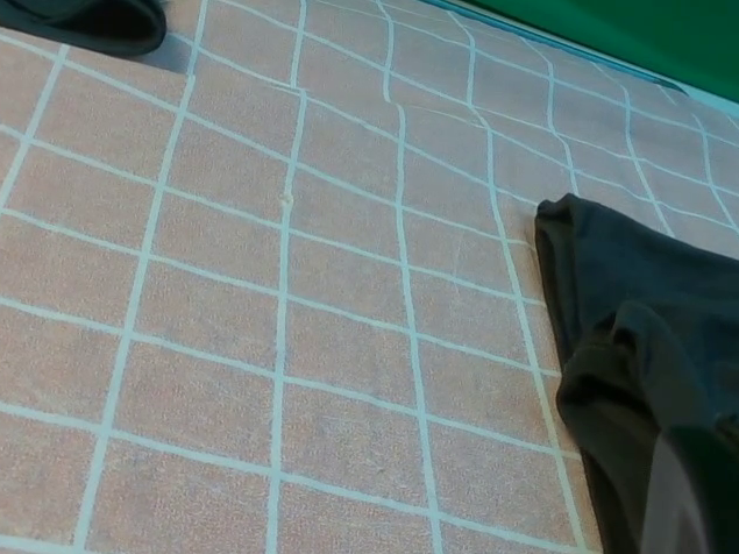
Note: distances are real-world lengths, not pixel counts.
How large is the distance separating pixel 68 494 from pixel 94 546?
0.62 inches

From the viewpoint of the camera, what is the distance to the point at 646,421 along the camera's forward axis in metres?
0.335

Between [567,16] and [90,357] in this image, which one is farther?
[567,16]

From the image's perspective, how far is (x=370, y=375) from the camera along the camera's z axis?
1.100 ft

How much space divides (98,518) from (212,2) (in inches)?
11.30

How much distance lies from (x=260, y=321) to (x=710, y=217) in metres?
0.282

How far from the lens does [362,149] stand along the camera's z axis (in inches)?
17.23

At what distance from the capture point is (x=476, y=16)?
61.2cm

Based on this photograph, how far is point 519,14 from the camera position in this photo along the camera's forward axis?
0.632m

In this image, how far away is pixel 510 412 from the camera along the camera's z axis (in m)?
0.348

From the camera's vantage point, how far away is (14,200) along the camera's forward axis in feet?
1.082

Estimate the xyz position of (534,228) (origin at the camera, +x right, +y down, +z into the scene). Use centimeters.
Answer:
(7.0, -2.1, 44.9)

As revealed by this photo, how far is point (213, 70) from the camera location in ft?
1.430

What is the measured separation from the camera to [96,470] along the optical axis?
265 mm

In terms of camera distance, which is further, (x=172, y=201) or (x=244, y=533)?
(x=172, y=201)

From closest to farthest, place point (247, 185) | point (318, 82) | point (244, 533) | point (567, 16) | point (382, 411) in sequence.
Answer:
point (244, 533) → point (382, 411) → point (247, 185) → point (318, 82) → point (567, 16)

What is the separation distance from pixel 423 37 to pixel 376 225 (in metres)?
0.166

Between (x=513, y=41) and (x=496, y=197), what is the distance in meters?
0.173

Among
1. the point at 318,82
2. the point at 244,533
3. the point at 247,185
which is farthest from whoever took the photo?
the point at 318,82

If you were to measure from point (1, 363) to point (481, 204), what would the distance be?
8.97 inches

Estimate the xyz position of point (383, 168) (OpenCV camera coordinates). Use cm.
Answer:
(0.6, -4.5, 43.5)

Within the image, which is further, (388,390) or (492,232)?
(492,232)

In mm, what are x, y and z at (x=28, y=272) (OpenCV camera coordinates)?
(-101, -1, 309)
